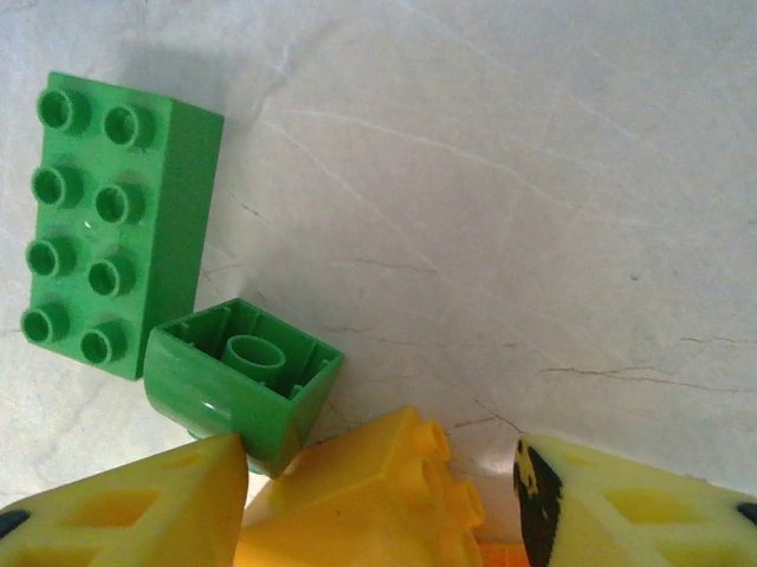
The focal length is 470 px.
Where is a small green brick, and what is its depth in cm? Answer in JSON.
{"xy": [243, 390], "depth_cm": 8.7}
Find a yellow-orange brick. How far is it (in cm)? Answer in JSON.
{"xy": [355, 502], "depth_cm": 8.2}
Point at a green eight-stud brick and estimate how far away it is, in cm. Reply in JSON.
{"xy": [112, 225], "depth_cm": 9.7}
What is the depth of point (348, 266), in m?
0.11
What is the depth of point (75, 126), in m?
0.10
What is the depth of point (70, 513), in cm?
6.4
